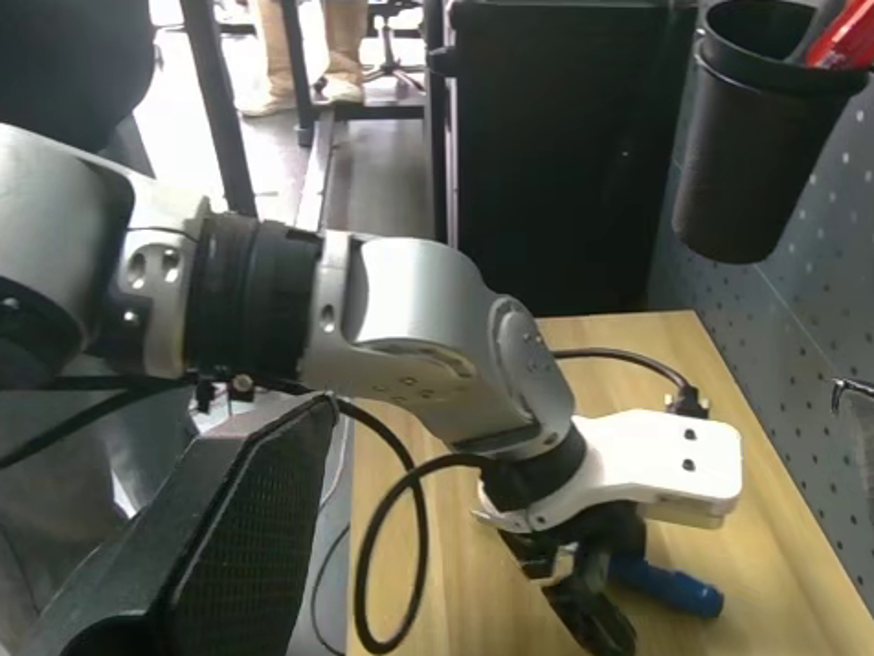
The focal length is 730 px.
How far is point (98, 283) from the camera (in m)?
0.229
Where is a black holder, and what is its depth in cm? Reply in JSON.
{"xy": [764, 113], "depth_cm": 35.0}
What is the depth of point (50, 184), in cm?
21.8
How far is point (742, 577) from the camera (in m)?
0.439
